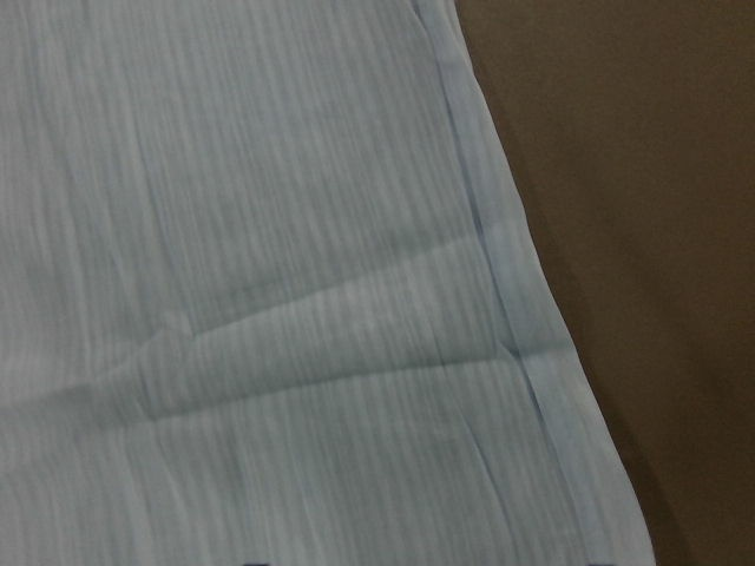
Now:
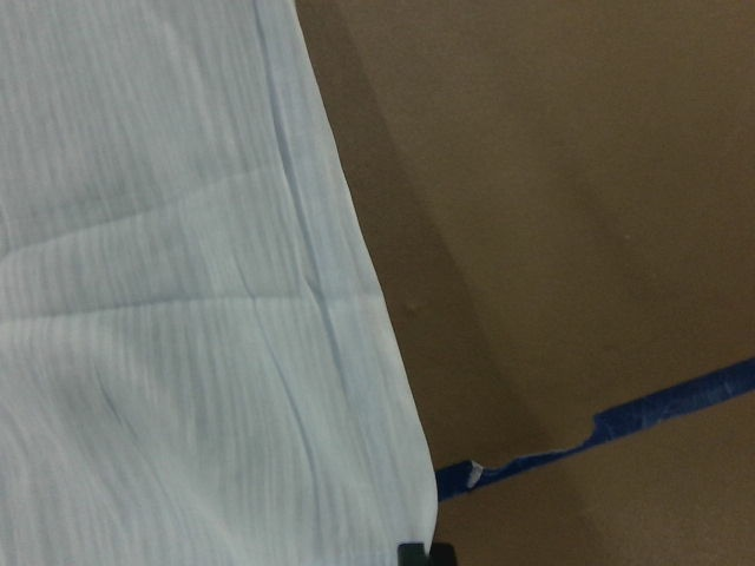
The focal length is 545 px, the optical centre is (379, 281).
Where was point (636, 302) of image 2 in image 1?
out of view
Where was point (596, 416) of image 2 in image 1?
out of view
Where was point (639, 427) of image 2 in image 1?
out of view
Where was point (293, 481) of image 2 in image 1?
out of view
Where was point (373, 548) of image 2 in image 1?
out of view
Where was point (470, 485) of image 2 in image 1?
out of view
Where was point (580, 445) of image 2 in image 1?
out of view
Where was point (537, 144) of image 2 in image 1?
out of view
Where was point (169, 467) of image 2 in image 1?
out of view
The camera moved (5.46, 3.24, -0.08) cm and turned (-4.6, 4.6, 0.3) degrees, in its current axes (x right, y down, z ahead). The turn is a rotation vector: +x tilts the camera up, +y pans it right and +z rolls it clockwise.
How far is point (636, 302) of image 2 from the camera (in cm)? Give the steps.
Match in image 1: out of view, so can't triangulate
Estimated depth ≈ 18.3 cm
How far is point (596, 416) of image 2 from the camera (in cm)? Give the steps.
Match in image 1: out of view, so can't triangulate
Estimated depth ≈ 18.2 cm
